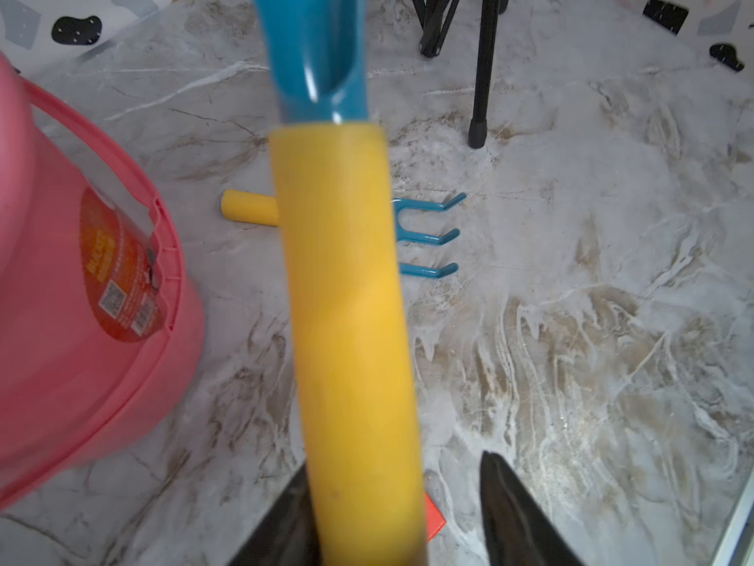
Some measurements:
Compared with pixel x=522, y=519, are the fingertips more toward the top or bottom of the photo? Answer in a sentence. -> The fingertips are closer to the top edge than pixel x=522, y=519.
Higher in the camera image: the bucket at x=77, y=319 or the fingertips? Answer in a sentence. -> In the camera image, the bucket at x=77, y=319 appears higher than the fingertips.
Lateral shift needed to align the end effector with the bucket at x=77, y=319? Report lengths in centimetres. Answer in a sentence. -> With respect to the gripper tips, the lateral displacement of the bucket is 13.7cm to the left.
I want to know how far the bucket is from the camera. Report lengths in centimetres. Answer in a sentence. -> From the viewpoint of this photo, the bucket is 13.6cm away.
